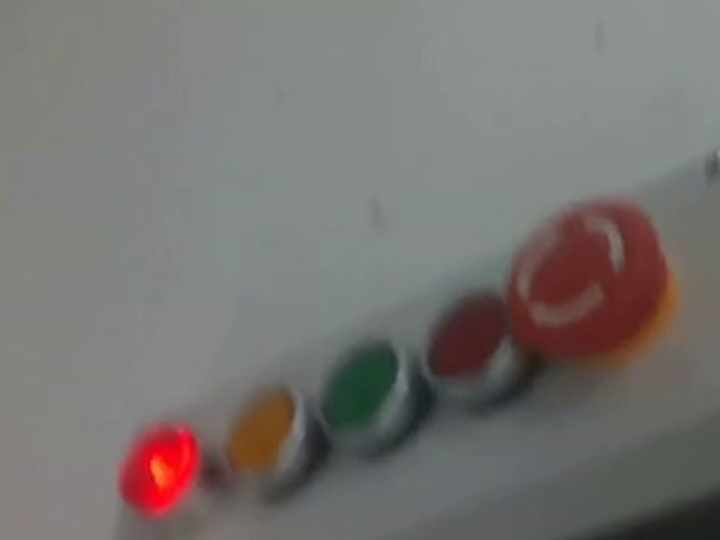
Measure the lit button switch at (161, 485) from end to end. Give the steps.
Actual size ≈ 2.5 cm
Opposite edges: (161, 424), (161, 519)
Apparent size = 519 - 424 = 95 px
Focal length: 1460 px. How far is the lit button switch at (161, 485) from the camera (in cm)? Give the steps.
Depth = focal length × actual size / apparent size = 1460 × 2.5 / 95 = 38.4 cm
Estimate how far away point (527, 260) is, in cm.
32.3
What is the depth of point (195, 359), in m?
0.57
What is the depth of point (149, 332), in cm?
60.1
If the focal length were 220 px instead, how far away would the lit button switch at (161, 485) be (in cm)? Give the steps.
Depth = focal length × actual size / apparent size = 220 × 2.5 / 95 = 5.8 cm
